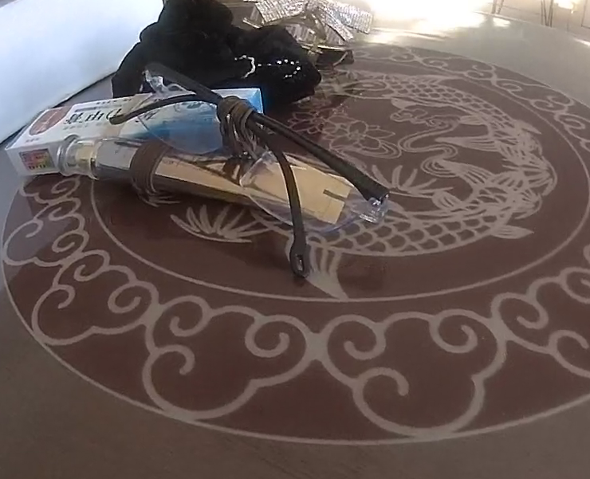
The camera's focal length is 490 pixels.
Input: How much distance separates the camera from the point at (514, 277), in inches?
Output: roughly 6.3in
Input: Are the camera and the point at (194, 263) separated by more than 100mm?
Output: yes
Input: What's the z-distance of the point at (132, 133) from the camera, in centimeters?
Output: roughly 22.7cm
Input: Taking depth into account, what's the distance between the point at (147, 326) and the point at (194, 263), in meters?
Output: roughly 0.032m
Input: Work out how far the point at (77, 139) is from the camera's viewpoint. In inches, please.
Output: roughly 9.0in
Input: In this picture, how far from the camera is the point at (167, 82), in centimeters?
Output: roughly 22.8cm
